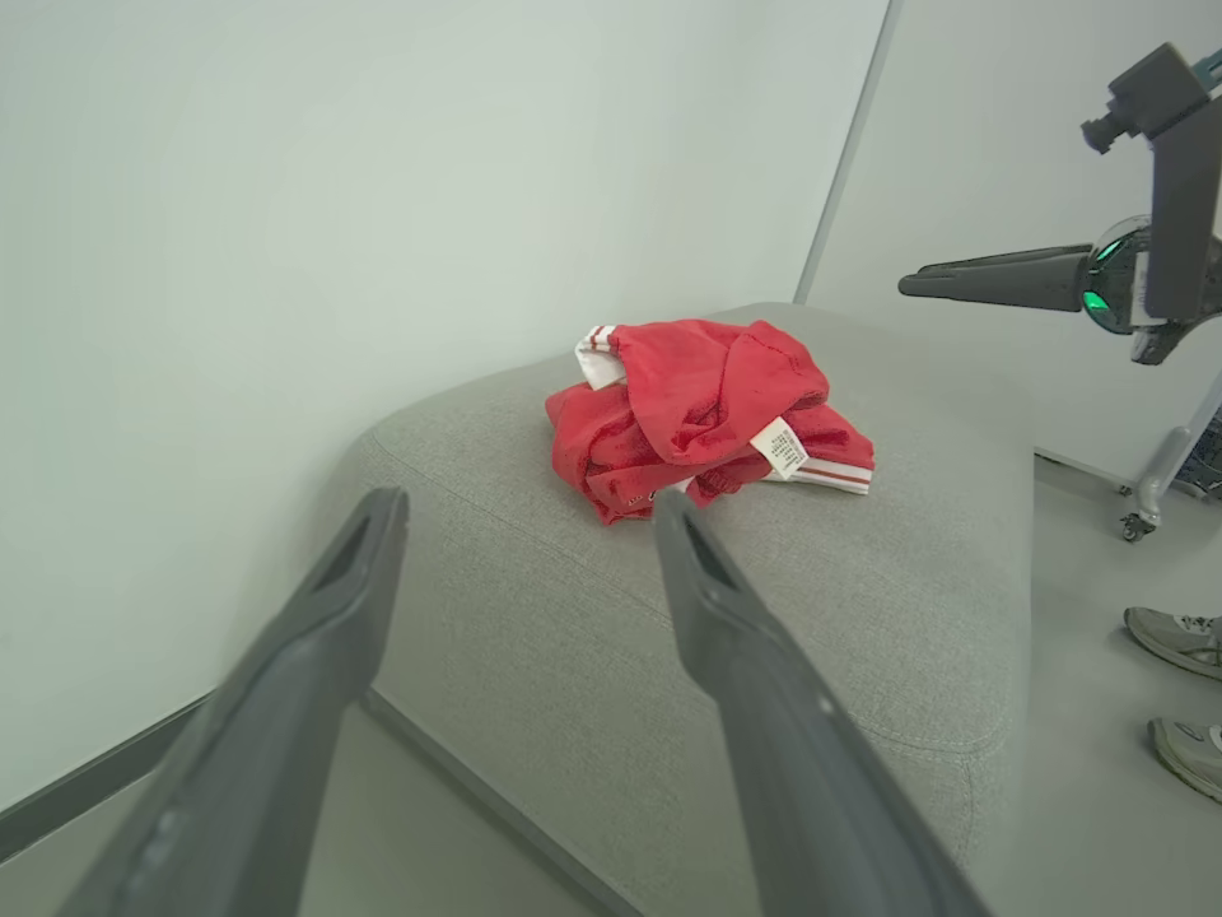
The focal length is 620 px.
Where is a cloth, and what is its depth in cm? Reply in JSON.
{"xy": [654, 434], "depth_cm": 37.6}
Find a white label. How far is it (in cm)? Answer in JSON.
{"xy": [773, 441], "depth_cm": 36.1}
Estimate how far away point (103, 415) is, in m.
0.415
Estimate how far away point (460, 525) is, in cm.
45.5
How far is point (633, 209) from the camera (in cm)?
84.3
